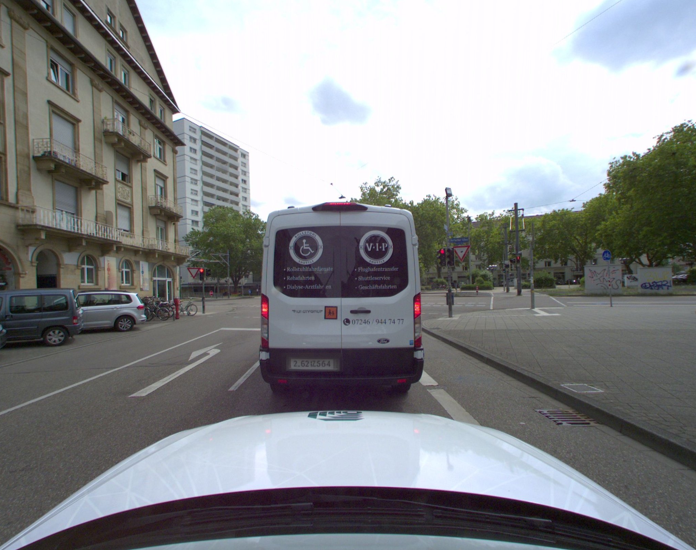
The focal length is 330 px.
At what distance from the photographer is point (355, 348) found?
12.3 ft

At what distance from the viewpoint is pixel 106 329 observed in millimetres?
13416

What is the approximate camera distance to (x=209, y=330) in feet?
41.7

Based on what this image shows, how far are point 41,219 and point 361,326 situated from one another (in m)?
18.7

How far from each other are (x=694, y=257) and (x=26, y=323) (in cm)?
8707

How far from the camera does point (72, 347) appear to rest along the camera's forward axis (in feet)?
31.9

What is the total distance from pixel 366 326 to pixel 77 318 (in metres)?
11.0

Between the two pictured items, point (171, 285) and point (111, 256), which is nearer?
point (111, 256)

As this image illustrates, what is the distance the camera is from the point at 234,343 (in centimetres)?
921

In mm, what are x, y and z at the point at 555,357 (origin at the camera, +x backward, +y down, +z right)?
(-6212, 1481, 3750)

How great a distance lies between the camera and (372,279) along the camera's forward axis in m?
3.94

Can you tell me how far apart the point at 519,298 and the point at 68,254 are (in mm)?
29078

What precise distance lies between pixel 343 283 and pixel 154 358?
6.20m

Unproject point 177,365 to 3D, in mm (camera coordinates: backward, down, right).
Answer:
(-6792, 1893, -3646)

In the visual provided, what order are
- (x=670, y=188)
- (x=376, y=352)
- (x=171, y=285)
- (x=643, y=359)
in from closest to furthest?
(x=376, y=352) < (x=643, y=359) < (x=171, y=285) < (x=670, y=188)

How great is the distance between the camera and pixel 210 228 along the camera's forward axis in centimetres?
7495

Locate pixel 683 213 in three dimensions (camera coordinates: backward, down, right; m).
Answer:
(-42.30, -7.18, 39.91)

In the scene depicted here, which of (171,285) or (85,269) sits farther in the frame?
(171,285)

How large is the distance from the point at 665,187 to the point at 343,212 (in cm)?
5618

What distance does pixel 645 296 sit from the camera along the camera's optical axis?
22831mm

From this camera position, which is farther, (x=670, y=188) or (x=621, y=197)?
(x=621, y=197)

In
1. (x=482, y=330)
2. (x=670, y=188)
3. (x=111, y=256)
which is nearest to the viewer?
(x=482, y=330)

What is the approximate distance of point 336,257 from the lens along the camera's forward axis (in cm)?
396
